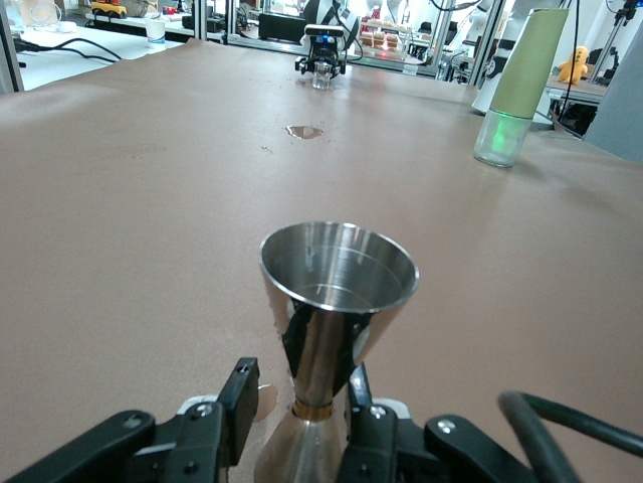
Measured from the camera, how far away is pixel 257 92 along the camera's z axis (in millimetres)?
888

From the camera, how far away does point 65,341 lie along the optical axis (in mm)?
221

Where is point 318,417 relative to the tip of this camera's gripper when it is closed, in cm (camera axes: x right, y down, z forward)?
(0.8, -0.1, -2.5)

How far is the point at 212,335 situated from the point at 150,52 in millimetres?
1246

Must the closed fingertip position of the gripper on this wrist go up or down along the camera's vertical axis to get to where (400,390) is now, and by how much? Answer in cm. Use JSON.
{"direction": "down", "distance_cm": 2.3}

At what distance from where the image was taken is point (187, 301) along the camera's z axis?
0.27 metres

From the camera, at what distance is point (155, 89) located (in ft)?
2.55

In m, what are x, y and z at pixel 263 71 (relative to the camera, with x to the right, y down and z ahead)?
(-0.182, -0.520, 1.161)

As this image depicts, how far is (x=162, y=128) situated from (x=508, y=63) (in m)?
0.55

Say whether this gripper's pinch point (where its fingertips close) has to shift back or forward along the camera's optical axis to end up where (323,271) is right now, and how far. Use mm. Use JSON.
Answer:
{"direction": "back", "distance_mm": 31}

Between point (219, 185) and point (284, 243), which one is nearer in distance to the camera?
point (284, 243)

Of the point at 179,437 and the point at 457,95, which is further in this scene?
the point at 457,95

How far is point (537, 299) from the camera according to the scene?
1.089 ft

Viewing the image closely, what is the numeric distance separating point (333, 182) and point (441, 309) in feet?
0.79

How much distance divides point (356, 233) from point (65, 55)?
1.16m

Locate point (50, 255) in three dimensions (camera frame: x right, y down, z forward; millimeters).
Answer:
(-202, 7, 285)

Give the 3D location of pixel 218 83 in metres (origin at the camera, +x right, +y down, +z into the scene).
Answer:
(-0.249, -0.382, 0.911)

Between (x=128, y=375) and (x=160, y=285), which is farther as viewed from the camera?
(x=160, y=285)

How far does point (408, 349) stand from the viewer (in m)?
0.26

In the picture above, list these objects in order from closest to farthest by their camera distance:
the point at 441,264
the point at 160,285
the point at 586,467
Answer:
the point at 586,467 → the point at 160,285 → the point at 441,264

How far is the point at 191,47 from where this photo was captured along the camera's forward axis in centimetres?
138.3

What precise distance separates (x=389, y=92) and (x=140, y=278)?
42.26 inches

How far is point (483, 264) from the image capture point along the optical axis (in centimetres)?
37.1

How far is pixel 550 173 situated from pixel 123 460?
2.464 feet

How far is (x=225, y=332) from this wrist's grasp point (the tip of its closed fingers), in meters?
0.10

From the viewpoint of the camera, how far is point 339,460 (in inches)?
5.95

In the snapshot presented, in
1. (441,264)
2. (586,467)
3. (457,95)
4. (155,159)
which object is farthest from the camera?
(457,95)
